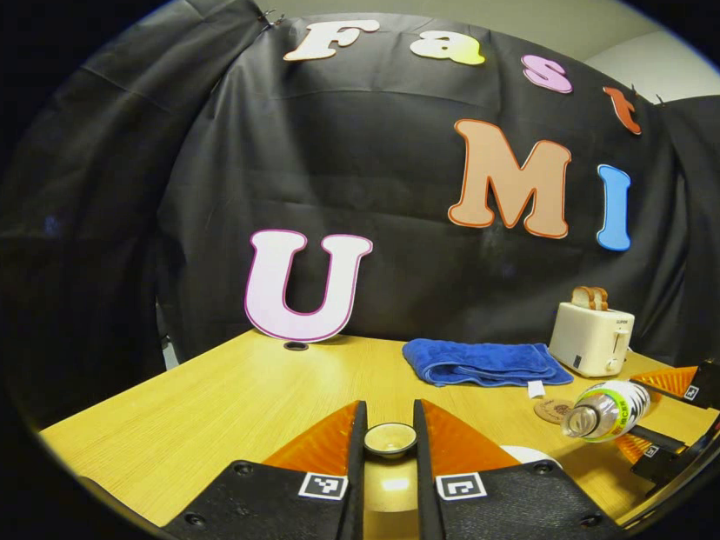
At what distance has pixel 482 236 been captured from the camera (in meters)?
0.605

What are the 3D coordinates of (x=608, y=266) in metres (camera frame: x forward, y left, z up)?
(0.544, -0.682, 0.022)

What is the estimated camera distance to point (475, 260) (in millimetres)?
618

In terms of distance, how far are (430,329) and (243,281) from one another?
1.621 feet

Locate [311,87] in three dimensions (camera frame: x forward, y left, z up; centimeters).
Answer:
(62.7, 15.5, 59.0)

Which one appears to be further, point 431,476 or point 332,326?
point 332,326

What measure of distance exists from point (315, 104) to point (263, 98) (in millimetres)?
166

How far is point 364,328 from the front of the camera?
0.682m

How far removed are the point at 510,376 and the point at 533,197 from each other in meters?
0.487

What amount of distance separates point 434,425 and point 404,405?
10.49 inches

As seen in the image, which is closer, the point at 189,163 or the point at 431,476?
the point at 431,476

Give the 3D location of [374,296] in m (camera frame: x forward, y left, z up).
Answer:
(0.671, -0.034, -0.074)

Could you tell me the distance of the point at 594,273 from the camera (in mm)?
558

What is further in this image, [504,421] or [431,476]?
[504,421]

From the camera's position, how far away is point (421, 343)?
55.2 centimetres

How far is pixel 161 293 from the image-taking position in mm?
600

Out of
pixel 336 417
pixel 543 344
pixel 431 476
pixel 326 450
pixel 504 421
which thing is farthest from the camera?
pixel 543 344

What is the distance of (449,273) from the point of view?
63.3 centimetres

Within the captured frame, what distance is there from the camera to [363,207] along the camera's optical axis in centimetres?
65.4

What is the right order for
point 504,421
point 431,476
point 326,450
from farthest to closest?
point 504,421 > point 326,450 > point 431,476

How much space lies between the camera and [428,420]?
12.1 cm

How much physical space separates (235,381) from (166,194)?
0.550 metres

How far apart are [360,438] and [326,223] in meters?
0.612
